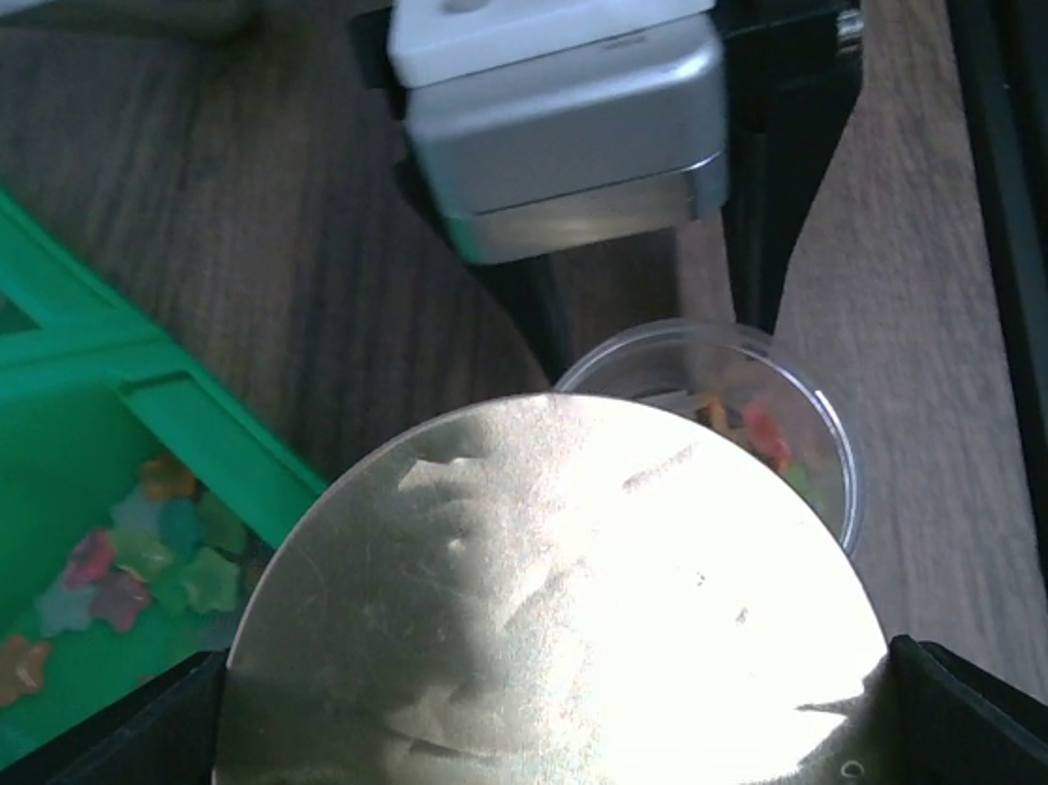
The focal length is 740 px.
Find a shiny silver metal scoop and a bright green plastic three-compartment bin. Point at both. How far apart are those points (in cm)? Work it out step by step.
Shiny silver metal scoop: pixel (558, 635), depth ≈ 8.8 cm
Bright green plastic three-compartment bin: pixel (77, 391), depth ≈ 20.6 cm
Difference across the image ≈ 14.1 cm
Depth difference = 20.6 - 8.8 = 11.8 cm
Straight-line distance = sqrt(difference across the image^2 + depth difference^2) = sqrt(14.1^2 + 11.8^2) = 18.4 cm
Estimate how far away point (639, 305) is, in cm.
25.7
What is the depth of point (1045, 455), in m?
0.230
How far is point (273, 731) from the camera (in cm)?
8.5
